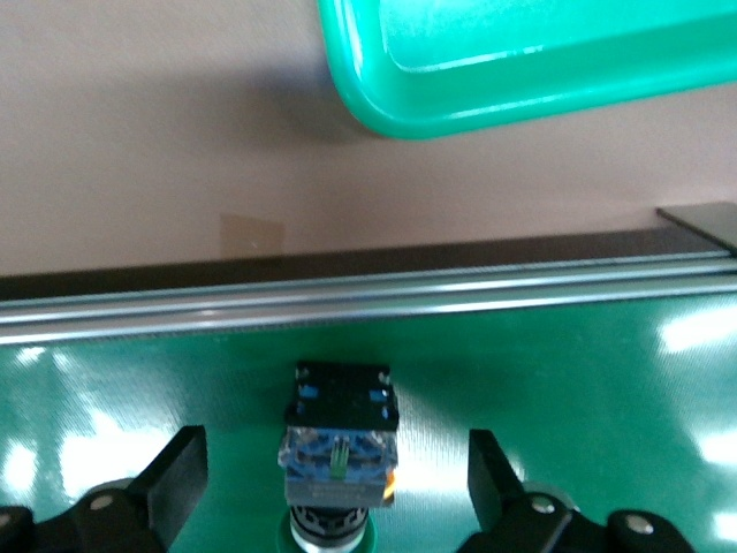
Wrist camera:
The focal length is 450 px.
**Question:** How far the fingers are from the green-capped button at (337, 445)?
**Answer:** 0.018 metres

